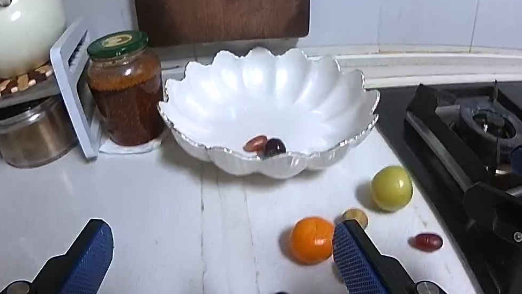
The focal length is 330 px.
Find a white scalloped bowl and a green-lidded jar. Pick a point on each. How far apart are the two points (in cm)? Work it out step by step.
White scalloped bowl: at (317, 105), depth ≈ 48.9 cm
Green-lidded jar: at (123, 71), depth ≈ 39.5 cm
Difference across the image ≈ 27.0 cm
Depth difference = 48.9 - 39.5 = 9.4 cm
Straight-line distance = sqrt(difference across the image^2 + depth difference^2) = sqrt(27.0^2 + 9.4^2) = 28.6 cm
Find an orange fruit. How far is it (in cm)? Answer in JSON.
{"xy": [311, 241], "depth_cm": 27.2}
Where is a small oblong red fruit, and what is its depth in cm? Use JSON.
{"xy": [427, 241], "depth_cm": 26.8}
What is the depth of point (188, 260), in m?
0.302
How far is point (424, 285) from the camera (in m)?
0.071
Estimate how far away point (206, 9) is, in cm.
47.6
